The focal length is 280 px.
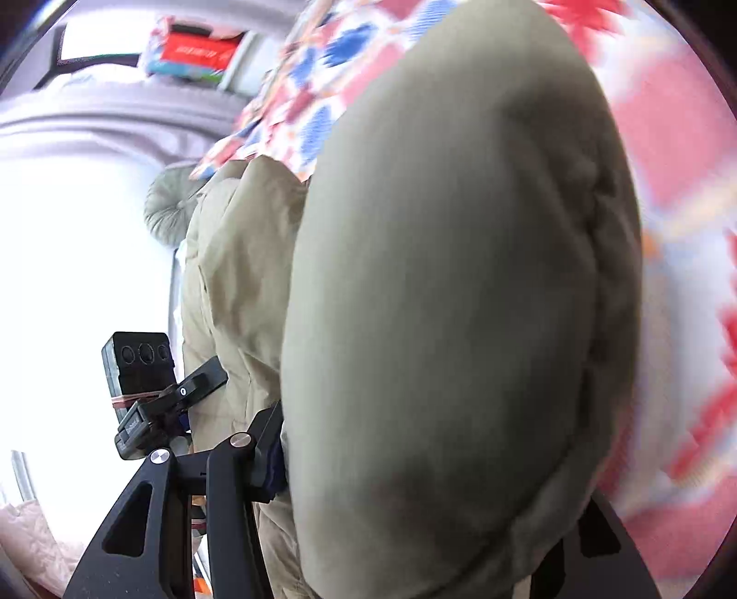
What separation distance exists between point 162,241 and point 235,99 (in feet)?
2.171

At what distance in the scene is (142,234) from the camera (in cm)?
88.4

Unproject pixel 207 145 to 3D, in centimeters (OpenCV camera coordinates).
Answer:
(-63.2, -69.8, 89.3)

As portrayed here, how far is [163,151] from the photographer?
0.803 meters

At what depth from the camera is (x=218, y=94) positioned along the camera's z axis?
773mm

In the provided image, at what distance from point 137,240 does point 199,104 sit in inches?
24.04

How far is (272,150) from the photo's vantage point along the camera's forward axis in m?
0.517

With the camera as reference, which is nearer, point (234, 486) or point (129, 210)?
point (234, 486)

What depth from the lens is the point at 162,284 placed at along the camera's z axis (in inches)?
37.46

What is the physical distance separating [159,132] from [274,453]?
130.1 cm

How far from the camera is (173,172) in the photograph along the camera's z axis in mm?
856

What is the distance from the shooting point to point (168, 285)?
97.1 cm

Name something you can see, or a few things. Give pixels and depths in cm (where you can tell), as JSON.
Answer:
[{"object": "round grey cushion", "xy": [165, 206], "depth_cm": 88.6}, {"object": "bedspread", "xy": [668, 160]}, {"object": "red box", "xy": [199, 52]}]

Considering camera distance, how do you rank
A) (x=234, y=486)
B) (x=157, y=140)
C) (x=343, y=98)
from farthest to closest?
(x=157, y=140), (x=343, y=98), (x=234, y=486)

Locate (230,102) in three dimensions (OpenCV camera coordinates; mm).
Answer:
(-529, -864, 822)

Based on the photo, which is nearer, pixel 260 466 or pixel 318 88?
pixel 260 466

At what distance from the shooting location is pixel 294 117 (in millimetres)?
434
